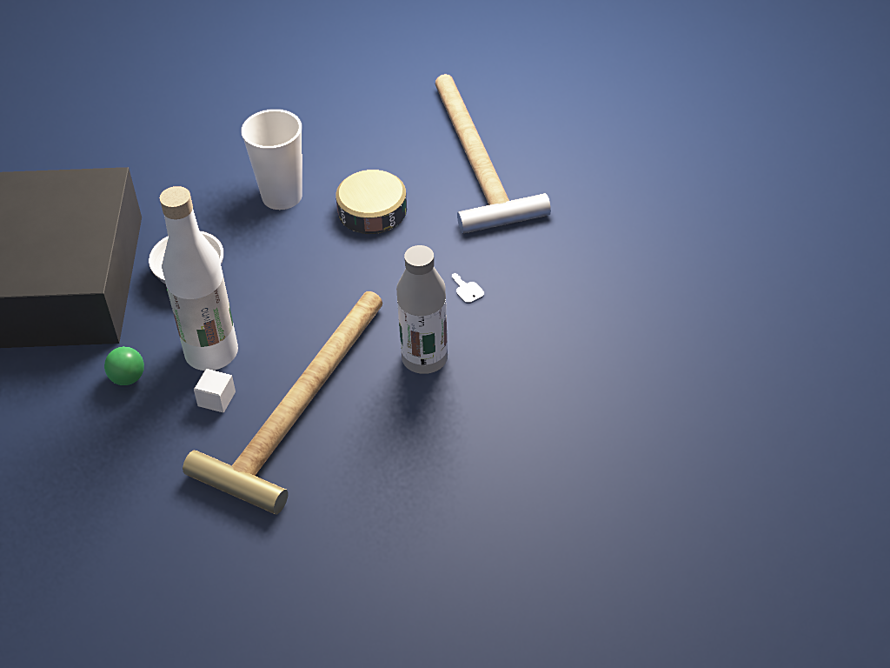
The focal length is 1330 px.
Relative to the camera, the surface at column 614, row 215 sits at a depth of 5 feet.
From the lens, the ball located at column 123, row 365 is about 5 feet away.
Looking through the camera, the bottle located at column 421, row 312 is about 5 feet away.
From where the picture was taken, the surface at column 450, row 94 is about 6 feet away.
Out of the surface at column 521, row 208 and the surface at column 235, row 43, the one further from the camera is the surface at column 235, row 43.
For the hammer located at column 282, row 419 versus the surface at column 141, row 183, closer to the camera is the hammer located at column 282, row 419.
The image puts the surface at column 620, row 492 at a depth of 4 feet.
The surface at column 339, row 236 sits 5 feet from the camera.
